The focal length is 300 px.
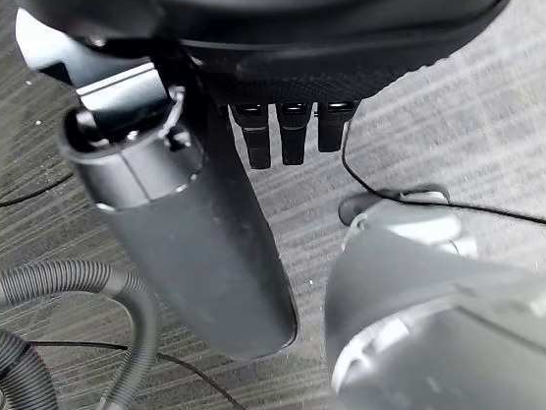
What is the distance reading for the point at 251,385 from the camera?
64.8 cm

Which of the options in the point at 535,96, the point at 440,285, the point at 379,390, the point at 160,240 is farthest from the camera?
the point at 535,96

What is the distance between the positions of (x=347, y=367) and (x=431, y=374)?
0.139 feet

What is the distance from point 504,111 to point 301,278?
47.1cm

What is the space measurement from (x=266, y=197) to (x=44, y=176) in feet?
1.986

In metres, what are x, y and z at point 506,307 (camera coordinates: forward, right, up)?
(0.163, 0.129, -0.057)

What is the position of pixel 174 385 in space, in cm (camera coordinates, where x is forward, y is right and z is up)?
(70.3, -23.7, -43.3)

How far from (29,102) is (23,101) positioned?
2.7 cm

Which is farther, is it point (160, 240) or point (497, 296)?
point (497, 296)

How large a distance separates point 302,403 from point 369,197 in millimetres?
454

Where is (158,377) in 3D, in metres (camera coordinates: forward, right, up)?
(0.715, -0.279, -0.419)

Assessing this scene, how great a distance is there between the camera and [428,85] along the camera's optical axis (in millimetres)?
537

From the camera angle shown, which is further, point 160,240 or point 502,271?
point 502,271

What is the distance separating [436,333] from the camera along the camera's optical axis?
152 millimetres

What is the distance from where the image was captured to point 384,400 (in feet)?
0.433

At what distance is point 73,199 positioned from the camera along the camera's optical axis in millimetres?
747

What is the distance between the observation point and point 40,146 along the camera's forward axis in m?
0.771

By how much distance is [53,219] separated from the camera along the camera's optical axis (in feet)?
2.523

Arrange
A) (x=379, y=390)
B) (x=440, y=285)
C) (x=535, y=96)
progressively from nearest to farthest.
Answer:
(x=379, y=390)
(x=440, y=285)
(x=535, y=96)

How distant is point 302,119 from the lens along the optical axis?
0.139 metres

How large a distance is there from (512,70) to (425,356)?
580mm

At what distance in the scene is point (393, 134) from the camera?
55.2 centimetres

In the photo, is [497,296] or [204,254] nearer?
[204,254]
